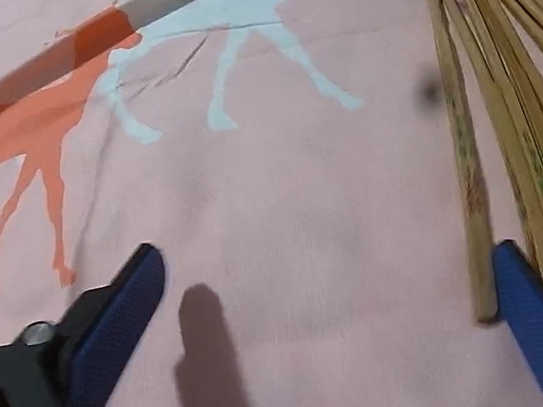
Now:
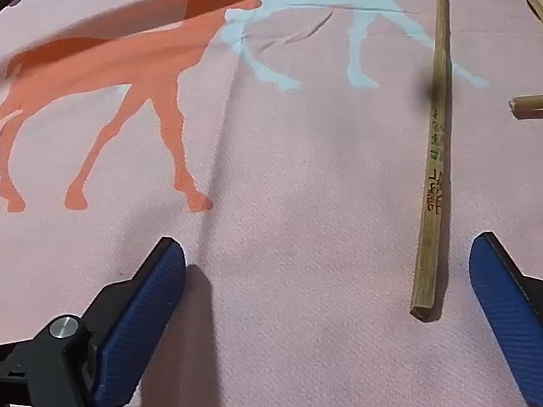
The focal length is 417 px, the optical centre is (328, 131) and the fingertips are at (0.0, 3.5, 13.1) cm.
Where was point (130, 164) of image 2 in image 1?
[24, 242]
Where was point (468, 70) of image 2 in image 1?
[341, 87]
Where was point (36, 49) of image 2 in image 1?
out of view
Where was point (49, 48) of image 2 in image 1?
out of view
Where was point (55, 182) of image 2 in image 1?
out of view
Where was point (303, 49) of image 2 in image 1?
[172, 89]
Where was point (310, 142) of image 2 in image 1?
[164, 203]
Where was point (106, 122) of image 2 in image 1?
[7, 198]
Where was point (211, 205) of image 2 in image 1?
[75, 281]
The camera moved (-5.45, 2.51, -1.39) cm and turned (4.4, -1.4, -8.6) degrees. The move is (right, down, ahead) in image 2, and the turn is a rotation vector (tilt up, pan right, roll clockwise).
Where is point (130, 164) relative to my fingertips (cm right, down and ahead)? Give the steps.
Same point in image 1: (24, 242)
Lens distortion: too large to triangulate
Depth by eye ≈ 15.1 cm
Right of the camera ≈ -7.8 cm
Down from the camera ≈ 1.3 cm
From the fingertips = (right, down, depth) - fingertips = (-7.8, 1.3, 15.1) - (0.0, 3.5, 13.1) = (-7.8, -2.2, 2.0) cm
Is that point where the fingertips would close? no
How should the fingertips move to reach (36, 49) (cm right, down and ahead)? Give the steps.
Same point in image 1: out of view, so can't triangulate
Depth by eye ≈ 20.7 cm
Right of the camera ≈ -18.1 cm
Down from the camera ≈ -5.1 cm
From the fingertips = (right, down, depth) - fingertips = (-18.1, -5.1, 20.7) - (0.0, 3.5, 13.1) = (-18.1, -8.6, 7.6) cm
Is that point where the fingertips would close? no
